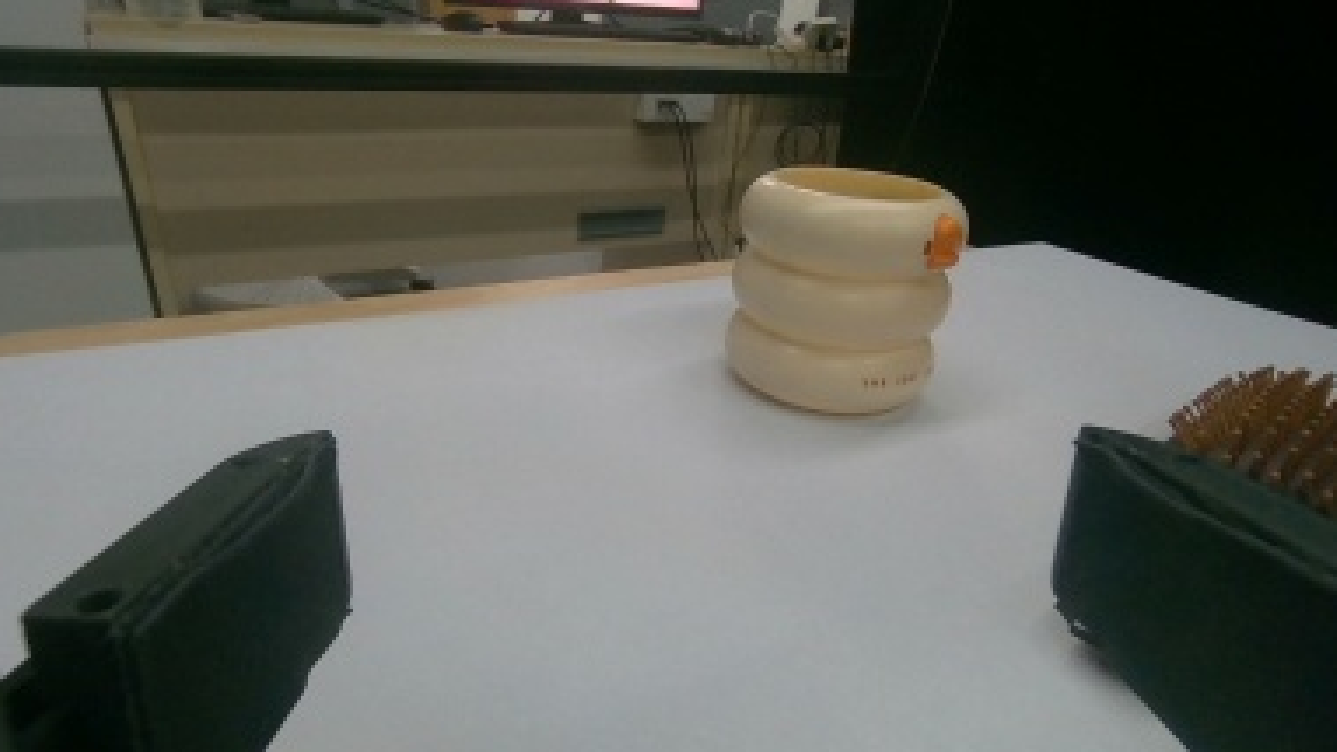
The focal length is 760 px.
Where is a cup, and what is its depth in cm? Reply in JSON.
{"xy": [852, 232], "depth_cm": 31.5}
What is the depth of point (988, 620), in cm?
23.8
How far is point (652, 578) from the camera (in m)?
0.247
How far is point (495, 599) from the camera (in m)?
0.233
